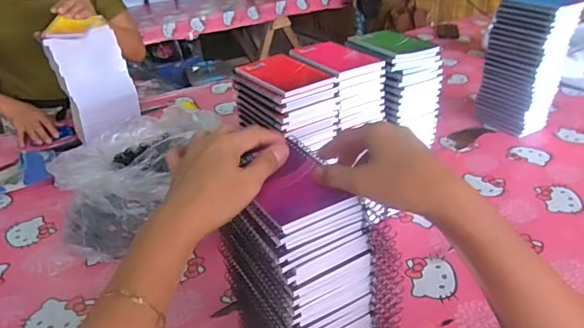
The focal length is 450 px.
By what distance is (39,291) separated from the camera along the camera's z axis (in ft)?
2.285

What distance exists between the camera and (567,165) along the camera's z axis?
0.887 m

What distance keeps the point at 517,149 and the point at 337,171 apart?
72.2cm

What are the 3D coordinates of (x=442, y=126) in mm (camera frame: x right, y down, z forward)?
(365, -92, 1076)

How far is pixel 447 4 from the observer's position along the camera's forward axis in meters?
2.198

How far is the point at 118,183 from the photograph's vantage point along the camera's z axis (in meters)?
0.699

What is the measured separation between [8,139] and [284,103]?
3.004ft

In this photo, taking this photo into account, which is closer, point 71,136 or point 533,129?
point 533,129

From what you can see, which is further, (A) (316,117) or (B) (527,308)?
(A) (316,117)

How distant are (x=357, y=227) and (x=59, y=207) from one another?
683 mm

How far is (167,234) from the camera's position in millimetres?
332

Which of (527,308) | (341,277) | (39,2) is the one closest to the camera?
(527,308)

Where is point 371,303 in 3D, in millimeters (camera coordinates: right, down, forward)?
(75, 131, 421)

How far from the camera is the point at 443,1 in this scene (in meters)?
2.201

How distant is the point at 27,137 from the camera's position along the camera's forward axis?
1130mm

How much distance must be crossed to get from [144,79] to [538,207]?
231.3 cm

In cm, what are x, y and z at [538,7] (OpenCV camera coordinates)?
(47.8, -30.3, 85.5)

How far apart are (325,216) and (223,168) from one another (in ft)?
0.306

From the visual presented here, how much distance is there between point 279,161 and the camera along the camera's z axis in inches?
16.57

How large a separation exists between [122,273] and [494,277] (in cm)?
26.6

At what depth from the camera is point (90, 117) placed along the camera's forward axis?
1019mm

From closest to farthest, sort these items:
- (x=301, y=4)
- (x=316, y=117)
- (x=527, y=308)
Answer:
(x=527, y=308), (x=316, y=117), (x=301, y=4)

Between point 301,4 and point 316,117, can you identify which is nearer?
point 316,117
